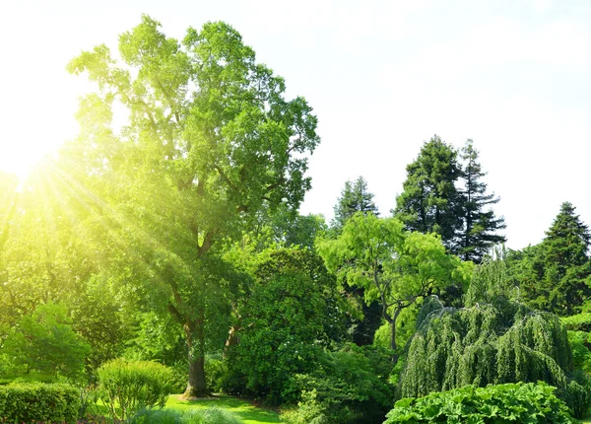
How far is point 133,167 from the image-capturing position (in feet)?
69.4

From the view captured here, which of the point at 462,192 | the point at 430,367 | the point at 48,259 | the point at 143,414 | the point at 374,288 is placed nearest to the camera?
the point at 143,414

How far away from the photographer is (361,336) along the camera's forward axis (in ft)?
122

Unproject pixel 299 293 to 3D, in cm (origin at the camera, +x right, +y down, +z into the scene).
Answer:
(17, 316, 2236)

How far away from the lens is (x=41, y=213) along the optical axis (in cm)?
2378

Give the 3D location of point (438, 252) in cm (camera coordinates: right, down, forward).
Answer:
(723, 206, 2902)

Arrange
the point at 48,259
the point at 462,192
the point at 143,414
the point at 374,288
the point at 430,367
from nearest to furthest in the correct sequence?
the point at 143,414 → the point at 430,367 → the point at 48,259 → the point at 374,288 → the point at 462,192

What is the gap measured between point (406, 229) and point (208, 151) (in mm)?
28915

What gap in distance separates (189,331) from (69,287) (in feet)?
20.9

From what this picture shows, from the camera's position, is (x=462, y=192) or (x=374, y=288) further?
(x=462, y=192)

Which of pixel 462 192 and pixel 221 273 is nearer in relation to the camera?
pixel 221 273

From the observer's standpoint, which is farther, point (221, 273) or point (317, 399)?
point (221, 273)

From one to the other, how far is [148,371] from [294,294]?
8.83m

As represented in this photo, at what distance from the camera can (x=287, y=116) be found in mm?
22406

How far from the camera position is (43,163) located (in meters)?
22.6

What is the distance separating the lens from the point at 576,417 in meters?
16.3

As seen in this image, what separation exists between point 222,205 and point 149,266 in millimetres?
3352

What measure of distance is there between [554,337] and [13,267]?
2075cm

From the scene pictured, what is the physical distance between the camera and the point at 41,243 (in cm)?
2428

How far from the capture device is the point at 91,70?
22.1m

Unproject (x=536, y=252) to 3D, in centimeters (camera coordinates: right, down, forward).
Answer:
(2091, 355, 4997)

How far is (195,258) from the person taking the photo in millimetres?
21422

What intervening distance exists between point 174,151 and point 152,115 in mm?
1919
